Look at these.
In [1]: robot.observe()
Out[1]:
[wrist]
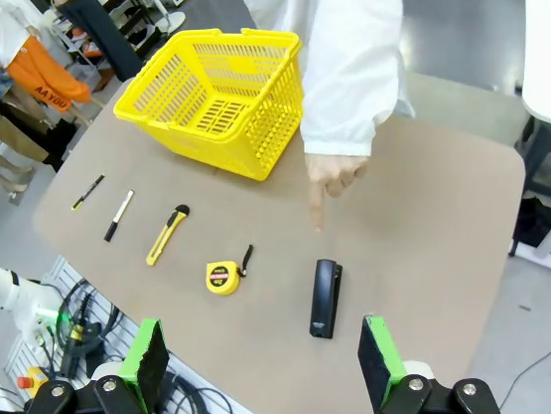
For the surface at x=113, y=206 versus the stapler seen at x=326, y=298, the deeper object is the surface at x=113, y=206.
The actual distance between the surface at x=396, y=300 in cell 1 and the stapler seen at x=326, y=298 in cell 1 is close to 112 mm.
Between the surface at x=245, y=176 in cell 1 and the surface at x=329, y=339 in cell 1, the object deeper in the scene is the surface at x=245, y=176 in cell 1.
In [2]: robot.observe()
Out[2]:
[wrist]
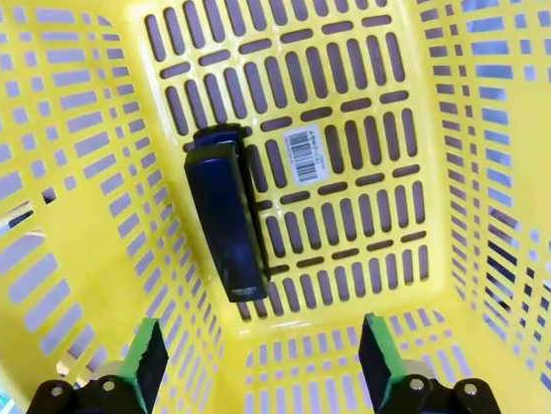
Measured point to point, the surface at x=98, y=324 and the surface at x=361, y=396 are 176 mm apart.
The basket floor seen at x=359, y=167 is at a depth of 248 mm.
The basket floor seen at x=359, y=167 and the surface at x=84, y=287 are 190 mm apart.
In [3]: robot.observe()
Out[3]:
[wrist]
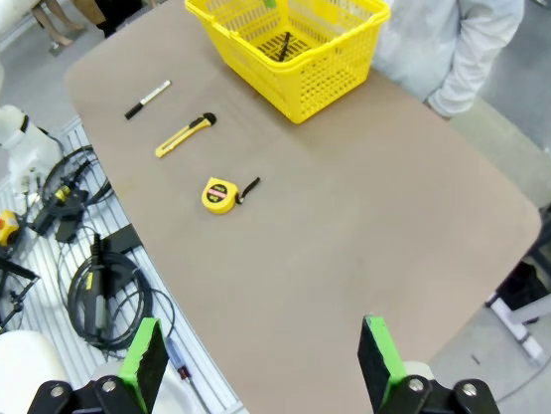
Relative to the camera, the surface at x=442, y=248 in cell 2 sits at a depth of 266 mm.
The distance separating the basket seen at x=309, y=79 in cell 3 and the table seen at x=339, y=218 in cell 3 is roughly 235 mm.
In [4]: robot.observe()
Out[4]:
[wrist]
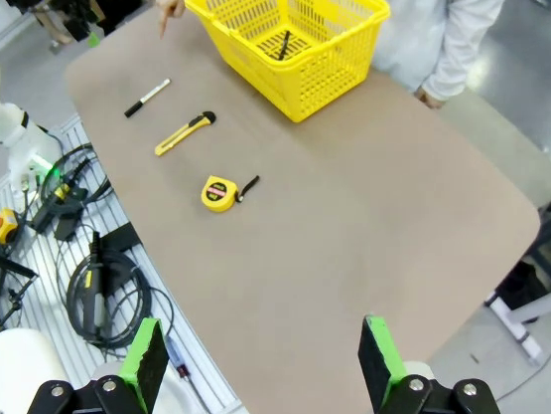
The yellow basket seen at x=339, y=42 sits 521 mm from the camera.
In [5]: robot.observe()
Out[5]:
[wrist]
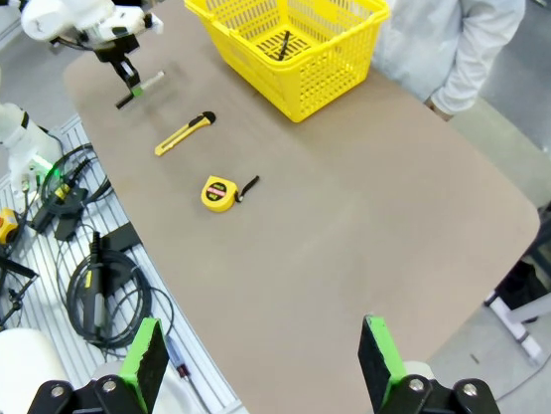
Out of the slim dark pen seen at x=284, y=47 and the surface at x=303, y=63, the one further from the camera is the slim dark pen seen at x=284, y=47.
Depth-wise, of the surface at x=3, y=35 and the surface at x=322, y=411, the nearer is the surface at x=322, y=411.
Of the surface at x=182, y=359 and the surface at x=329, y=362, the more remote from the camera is the surface at x=182, y=359.
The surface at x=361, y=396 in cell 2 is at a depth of 219 mm.
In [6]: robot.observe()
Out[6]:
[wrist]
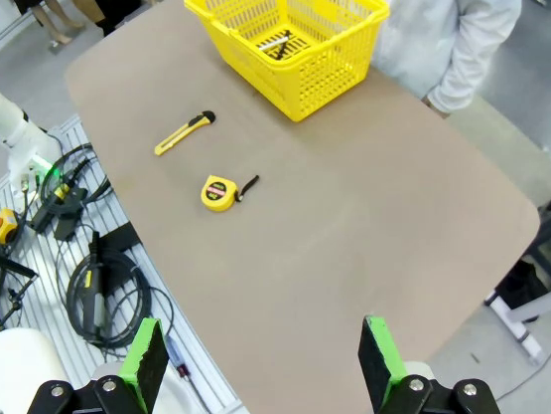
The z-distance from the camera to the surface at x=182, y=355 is 663 mm.
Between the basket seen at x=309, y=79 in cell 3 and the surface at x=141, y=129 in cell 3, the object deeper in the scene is the surface at x=141, y=129 in cell 3.
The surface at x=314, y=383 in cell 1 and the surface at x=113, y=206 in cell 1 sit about 631 mm from each other.
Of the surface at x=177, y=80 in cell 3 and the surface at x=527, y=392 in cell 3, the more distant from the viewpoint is the surface at x=527, y=392 in cell 3.
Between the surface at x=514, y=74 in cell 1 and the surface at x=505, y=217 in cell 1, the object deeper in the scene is the surface at x=514, y=74 in cell 1.
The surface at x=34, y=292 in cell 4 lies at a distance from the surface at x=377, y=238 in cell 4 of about 838 mm.
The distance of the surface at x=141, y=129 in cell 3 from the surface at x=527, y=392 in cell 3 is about 1679 mm.
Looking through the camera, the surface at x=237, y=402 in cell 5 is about 611 mm away.
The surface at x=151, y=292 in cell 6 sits 732 mm from the camera.
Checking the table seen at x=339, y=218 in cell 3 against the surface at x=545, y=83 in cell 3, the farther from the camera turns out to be the surface at x=545, y=83 in cell 3.
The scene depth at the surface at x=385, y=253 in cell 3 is 551 mm.
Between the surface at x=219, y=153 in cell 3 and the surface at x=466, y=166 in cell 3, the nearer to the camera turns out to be the surface at x=466, y=166 in cell 3.
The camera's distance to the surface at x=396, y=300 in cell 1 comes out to 518 mm.
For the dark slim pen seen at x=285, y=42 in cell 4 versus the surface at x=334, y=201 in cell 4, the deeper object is the dark slim pen seen at x=285, y=42 in cell 4.
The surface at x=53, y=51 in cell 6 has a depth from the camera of 2734 mm.
